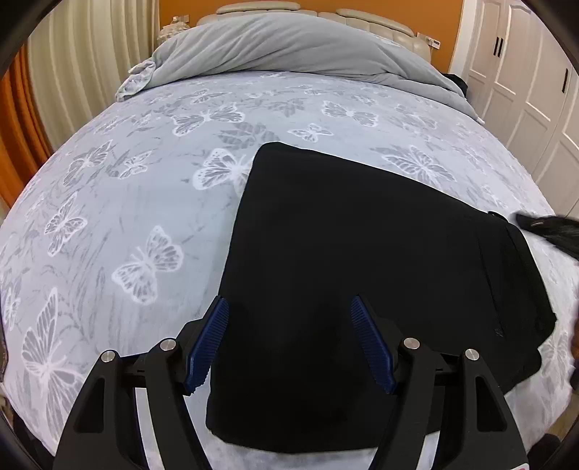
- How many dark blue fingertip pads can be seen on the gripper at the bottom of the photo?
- There are two dark blue fingertip pads.
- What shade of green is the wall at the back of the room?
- The wall at the back isn't green; it is orange.
- How far is it from point (462,328) over to the butterfly-print bed sheet at (126,199)? A rough figure will do.
- 37 cm
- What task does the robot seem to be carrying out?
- It seems to be folding or straightening a black piece of clothing on a bed.
